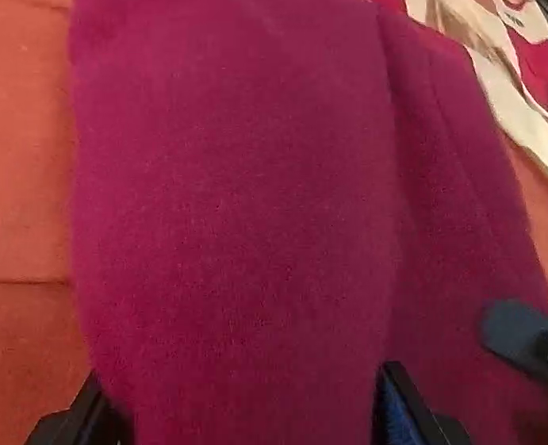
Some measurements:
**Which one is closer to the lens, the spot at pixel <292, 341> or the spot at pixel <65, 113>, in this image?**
The spot at pixel <292, 341>

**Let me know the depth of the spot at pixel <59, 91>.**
Around 189 millimetres

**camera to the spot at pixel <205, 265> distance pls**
Around 104 millimetres

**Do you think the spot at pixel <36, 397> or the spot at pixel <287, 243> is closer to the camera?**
The spot at pixel <287, 243>

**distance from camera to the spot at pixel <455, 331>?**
Around 136 millimetres

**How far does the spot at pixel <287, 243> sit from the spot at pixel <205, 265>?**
Around 19 millimetres

